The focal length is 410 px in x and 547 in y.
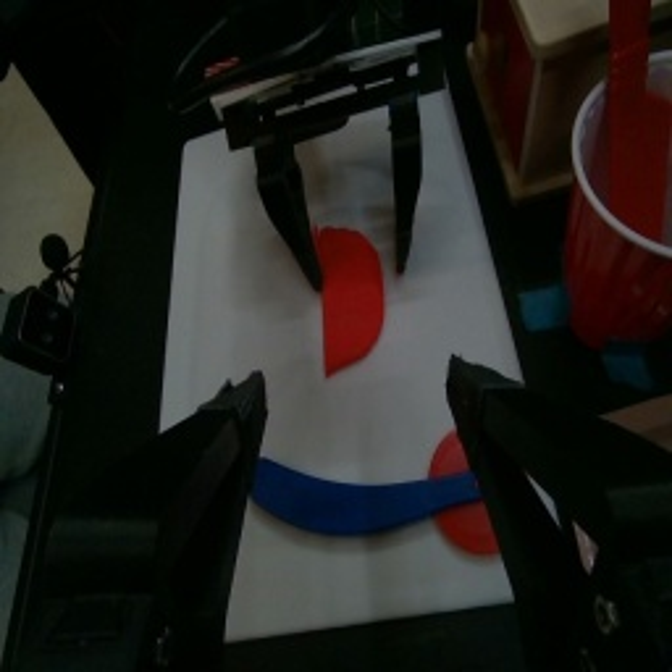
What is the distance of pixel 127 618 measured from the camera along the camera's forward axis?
0.223 ft

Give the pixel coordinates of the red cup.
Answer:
(612,282)

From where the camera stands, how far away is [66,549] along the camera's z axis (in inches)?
2.76

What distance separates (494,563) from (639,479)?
0.650 feet

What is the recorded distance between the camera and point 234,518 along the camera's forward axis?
4.50 inches

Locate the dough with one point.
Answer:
(350,297)

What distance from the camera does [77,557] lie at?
2.75 inches

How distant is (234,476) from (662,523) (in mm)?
99

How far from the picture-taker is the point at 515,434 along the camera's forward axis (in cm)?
10.1

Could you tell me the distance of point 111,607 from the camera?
0.227ft

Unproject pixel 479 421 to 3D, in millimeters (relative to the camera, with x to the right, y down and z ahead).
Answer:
(43, 19, 123)

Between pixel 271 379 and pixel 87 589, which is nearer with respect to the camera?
pixel 87 589

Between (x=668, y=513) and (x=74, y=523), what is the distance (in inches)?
4.06

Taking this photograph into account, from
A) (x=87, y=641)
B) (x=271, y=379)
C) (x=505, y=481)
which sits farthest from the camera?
(x=271, y=379)

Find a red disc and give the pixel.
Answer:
(468, 528)

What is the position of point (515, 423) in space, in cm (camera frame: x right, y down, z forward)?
(4.4, 1.6, 10.1)

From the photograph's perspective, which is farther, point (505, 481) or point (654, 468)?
point (505, 481)

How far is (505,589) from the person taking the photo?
24.4cm

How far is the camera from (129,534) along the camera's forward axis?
0.071 m

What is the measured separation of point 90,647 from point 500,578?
239mm
